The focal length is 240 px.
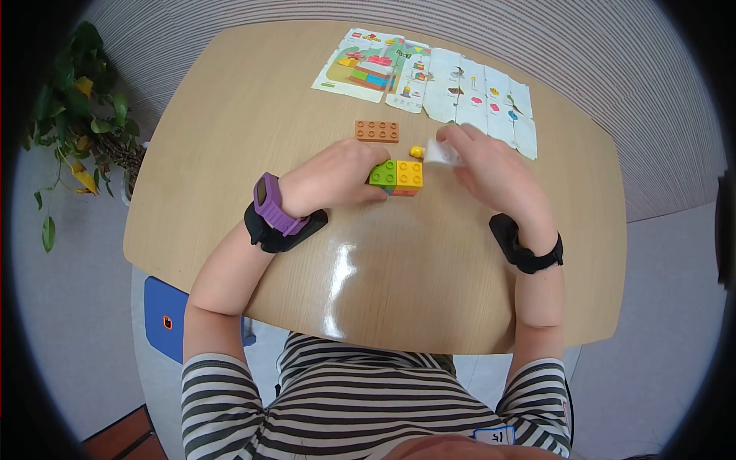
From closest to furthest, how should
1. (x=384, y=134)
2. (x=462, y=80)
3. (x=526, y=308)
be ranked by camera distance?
(x=526, y=308)
(x=384, y=134)
(x=462, y=80)

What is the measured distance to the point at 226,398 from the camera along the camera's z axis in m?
0.138

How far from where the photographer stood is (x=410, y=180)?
0.893 ft

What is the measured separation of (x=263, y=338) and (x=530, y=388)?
1112 mm

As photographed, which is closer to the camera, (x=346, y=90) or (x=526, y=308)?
(x=526, y=308)

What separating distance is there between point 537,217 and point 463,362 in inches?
43.88

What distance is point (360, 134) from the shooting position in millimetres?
313

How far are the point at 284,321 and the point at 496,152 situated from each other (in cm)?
32.3

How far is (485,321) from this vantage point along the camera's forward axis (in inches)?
12.06

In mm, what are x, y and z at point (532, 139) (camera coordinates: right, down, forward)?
(305, -176, 349)

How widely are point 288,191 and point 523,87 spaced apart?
0.513m

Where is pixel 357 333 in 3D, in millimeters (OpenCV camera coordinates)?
(-19, 136, 294)

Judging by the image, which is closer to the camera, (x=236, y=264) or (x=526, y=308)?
(x=236, y=264)

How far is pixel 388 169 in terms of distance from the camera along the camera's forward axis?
272 millimetres

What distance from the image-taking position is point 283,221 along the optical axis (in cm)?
19.3

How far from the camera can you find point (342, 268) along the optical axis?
301mm

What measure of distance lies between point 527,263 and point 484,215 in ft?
0.403

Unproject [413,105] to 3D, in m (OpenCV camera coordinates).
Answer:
(0.066, -0.202, 0.336)

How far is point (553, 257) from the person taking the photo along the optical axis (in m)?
0.191

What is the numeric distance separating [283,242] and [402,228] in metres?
0.157

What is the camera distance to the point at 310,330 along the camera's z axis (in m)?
0.290

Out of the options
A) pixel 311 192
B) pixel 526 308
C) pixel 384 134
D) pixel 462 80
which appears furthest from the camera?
pixel 462 80

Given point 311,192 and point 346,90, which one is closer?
point 311,192
